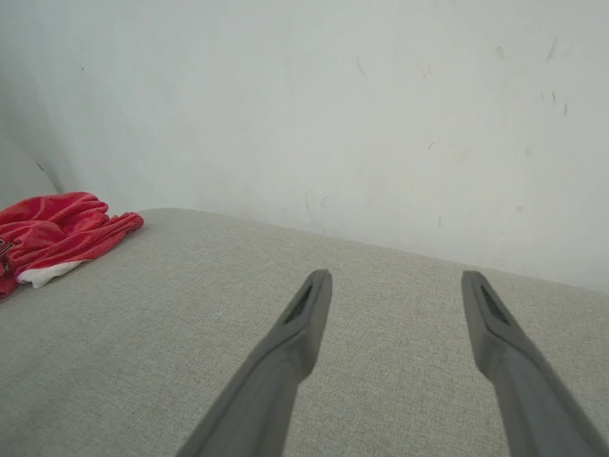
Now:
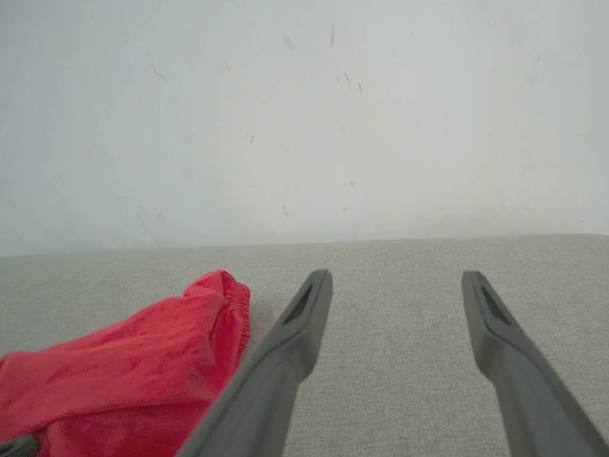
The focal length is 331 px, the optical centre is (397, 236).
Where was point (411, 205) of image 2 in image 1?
[580, 246]
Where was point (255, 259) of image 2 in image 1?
[419, 274]
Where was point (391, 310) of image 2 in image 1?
[588, 392]
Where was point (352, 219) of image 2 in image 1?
[507, 246]
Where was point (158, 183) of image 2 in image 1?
[330, 171]
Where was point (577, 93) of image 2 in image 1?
out of view
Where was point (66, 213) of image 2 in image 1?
[246, 181]
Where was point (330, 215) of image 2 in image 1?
[484, 236]
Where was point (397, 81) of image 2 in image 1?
out of view
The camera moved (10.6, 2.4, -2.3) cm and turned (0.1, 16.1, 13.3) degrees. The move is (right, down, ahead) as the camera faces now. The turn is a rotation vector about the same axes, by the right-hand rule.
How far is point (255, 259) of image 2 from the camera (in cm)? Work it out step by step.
Same point in image 1: (419, 274)
Lens distortion: small
Corrected for the turn = (419, 274) rotated by (-0.1, -16.1, -13.3) degrees = (334, 280)
Shift in x = 334 - 255 = 79 px
Pixels from centre = 334 - 397 = -63 px
Depth = (focal length × move right - pixels from centre × move ahead) / shift = (331 × 10.6 - (-63) × (-2.3)) / 79 = (3508.6 - 144.9) / 79 = 3363.7 / 79 = 42.6 cm
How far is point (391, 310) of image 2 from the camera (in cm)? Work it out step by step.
Same point in image 1: (588, 392)
Lens distortion: small
Corrected for the turn = (588, 392) rotated by (-0.1, -16.1, -13.3) degrees = (505, 342)
Shift in x = 505 - 391 = 114 px
Pixels from centre = 505 - 397 = 108 px
Depth = (focal length × move right - pixels from centre × move ahead) / shift = (331 × 10.6 - 108 × (-2.3)) / 114 = (3508.6 - (-248.4)) / 114 = 3757 / 114 = 33.0 cm
